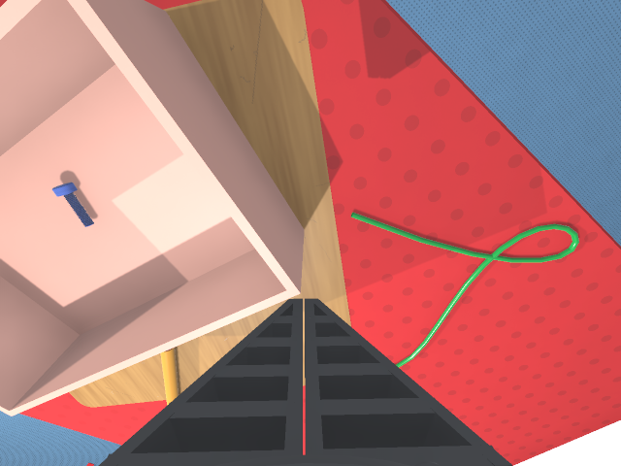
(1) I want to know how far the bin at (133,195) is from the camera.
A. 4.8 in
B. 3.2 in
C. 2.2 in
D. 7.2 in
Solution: D.
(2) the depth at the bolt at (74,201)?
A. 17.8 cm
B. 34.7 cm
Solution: A.
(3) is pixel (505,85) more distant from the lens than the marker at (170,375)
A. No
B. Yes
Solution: B.
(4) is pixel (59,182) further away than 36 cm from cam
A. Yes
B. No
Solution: B.
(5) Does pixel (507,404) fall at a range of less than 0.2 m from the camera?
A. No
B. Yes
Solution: A.
